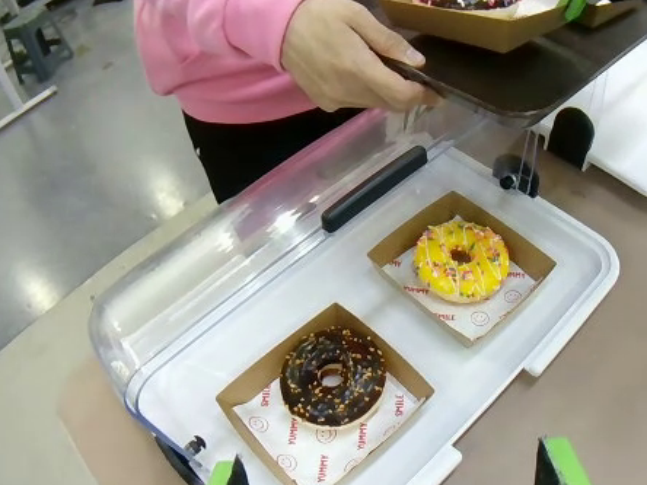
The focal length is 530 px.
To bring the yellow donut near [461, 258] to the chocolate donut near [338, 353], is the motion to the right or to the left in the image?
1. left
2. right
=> 1
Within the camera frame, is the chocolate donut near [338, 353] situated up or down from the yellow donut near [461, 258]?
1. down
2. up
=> 1
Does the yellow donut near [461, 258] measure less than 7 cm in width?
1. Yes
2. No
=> 2
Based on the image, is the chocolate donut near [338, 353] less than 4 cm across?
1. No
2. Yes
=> 1
